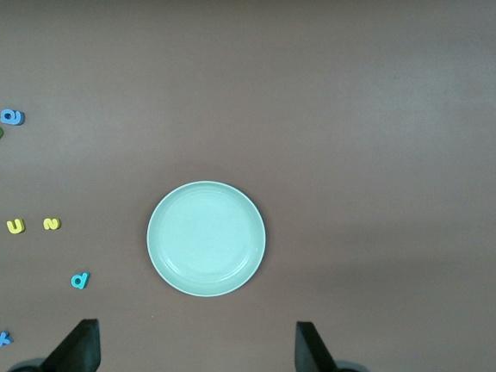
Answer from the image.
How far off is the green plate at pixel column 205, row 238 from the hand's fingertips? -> 41.3 cm
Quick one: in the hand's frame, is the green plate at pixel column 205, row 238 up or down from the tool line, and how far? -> 4.1 cm down
